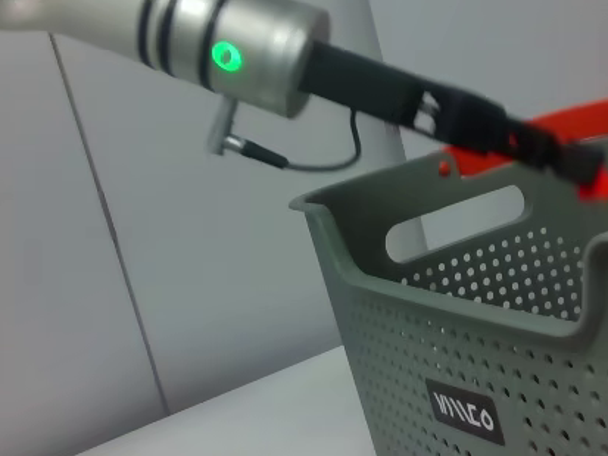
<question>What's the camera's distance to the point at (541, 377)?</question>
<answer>Maybe 33.8cm.</answer>
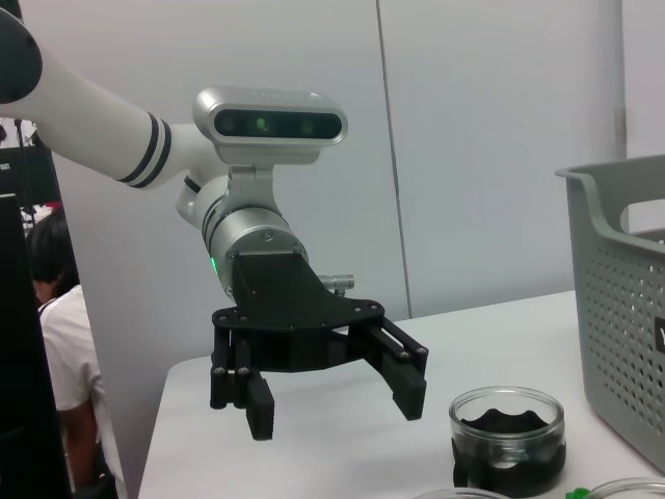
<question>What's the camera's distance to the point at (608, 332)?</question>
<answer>Maybe 45.4cm.</answer>
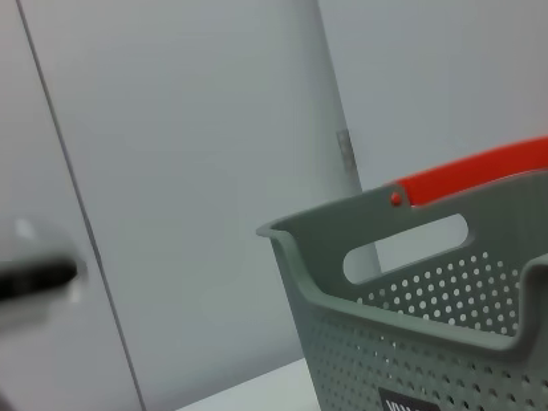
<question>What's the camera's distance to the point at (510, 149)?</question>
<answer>Maybe 62.5cm.</answer>
